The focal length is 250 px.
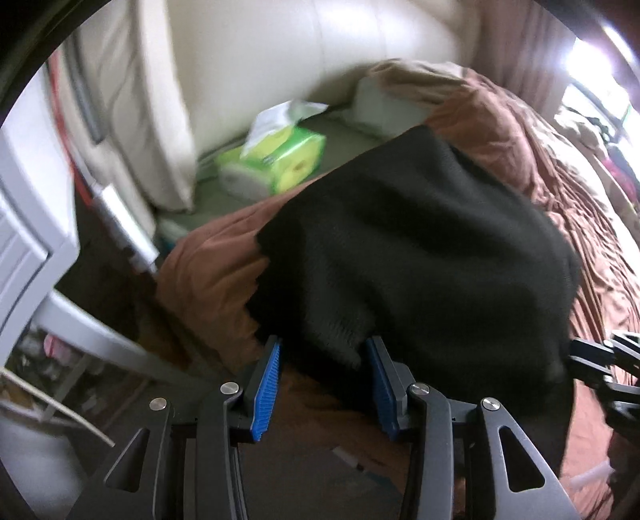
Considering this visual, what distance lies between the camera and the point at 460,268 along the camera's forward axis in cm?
12.6

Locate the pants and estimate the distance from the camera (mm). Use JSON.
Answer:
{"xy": [420, 260], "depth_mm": 129}

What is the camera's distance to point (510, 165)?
30.4cm

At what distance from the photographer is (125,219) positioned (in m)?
0.188

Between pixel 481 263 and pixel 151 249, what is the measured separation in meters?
0.298

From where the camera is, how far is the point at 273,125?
22.7cm

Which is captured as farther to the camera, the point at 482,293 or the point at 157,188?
the point at 157,188

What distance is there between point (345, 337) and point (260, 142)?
23.6cm

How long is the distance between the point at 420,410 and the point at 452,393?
5.3 centimetres

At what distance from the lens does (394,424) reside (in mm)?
61

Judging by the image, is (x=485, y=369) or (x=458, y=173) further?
(x=458, y=173)

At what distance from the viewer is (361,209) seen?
0.459 feet

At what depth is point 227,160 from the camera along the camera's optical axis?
9.87 inches

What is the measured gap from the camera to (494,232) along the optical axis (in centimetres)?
13.8

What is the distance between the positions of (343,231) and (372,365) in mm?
72

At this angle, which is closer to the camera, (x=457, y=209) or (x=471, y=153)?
(x=457, y=209)

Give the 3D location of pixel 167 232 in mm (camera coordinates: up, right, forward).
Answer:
(53, -187, 248)

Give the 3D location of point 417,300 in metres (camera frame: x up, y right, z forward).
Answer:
(-0.012, 0.049, 0.119)

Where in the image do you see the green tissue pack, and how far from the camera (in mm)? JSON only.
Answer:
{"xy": [276, 160], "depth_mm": 242}
